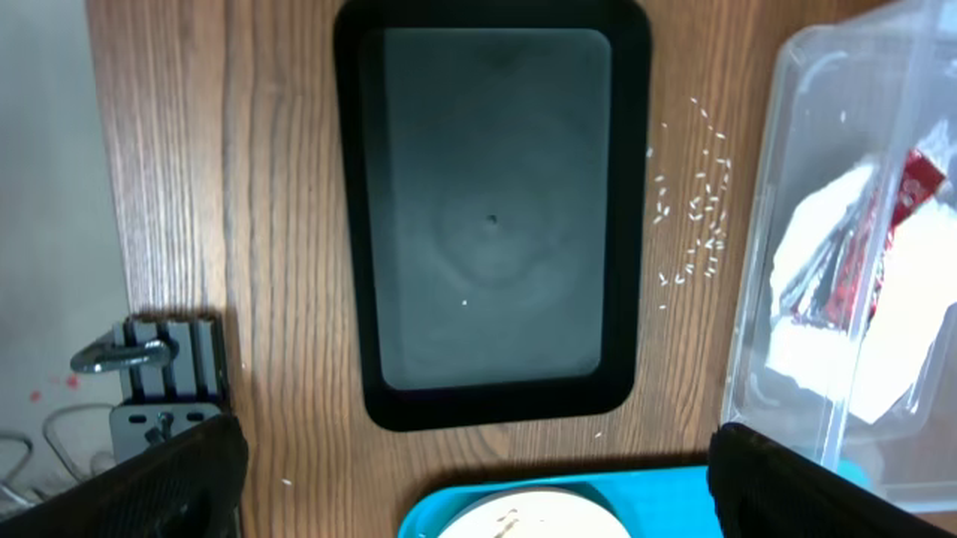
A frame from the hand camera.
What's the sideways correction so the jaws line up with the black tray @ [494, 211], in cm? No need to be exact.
1cm to the right
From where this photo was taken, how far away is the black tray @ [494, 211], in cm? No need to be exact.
34cm
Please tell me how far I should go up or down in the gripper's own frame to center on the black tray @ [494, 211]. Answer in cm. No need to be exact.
4cm down
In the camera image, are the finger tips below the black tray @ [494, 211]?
yes
